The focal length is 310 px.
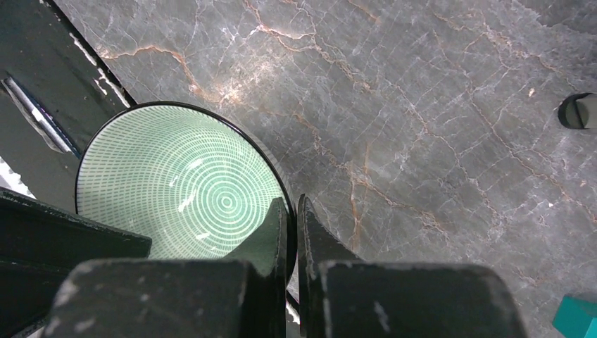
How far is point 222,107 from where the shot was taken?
0.23m

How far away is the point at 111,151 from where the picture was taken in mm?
147

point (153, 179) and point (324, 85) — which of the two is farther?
point (324, 85)

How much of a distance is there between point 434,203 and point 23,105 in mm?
324

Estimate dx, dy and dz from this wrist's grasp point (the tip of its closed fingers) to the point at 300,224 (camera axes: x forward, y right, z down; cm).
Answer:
(-4.3, 0.3, 0.2)

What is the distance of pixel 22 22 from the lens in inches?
9.04

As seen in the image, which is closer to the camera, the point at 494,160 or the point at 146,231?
the point at 146,231

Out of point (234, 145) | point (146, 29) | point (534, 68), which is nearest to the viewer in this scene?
point (234, 145)

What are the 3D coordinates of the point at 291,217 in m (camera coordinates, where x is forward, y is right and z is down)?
(0.119, -0.002, 0.018)

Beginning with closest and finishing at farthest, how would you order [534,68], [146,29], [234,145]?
1. [234,145]
2. [534,68]
3. [146,29]

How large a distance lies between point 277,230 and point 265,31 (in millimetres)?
165

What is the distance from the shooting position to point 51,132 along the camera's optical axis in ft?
0.78

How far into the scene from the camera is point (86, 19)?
0.23m

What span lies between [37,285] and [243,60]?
171mm

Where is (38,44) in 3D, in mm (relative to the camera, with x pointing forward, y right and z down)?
(231, -198, -96)

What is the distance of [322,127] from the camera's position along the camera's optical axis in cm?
22.0

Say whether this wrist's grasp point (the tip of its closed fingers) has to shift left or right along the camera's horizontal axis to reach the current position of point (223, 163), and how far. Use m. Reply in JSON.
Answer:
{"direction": "left", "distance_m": 0.039}

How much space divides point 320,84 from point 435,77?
7.8 cm

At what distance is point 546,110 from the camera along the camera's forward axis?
0.664 ft

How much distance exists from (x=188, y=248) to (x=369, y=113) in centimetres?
14.9

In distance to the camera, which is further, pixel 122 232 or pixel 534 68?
pixel 534 68

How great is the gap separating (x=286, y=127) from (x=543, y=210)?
0.19 metres

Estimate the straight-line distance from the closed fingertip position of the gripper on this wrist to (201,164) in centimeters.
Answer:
6.0

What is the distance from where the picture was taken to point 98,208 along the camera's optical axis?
0.15 metres

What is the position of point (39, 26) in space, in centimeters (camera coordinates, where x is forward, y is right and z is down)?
(22.9, -19.5, -10.9)

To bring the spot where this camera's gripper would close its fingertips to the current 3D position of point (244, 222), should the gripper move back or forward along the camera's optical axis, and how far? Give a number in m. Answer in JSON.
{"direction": "forward", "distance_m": 0.029}

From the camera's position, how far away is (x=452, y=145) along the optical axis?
0.696 feet
